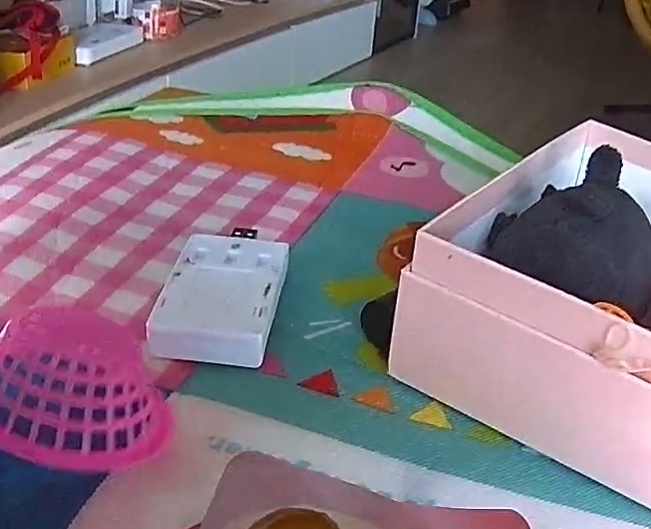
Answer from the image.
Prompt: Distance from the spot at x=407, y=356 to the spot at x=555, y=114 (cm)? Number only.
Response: 213.8

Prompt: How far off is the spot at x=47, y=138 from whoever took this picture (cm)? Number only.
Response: 48.5

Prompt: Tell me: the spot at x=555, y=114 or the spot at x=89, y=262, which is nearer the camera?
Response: spot at x=89, y=262

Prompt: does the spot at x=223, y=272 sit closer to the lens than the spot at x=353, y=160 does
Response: yes

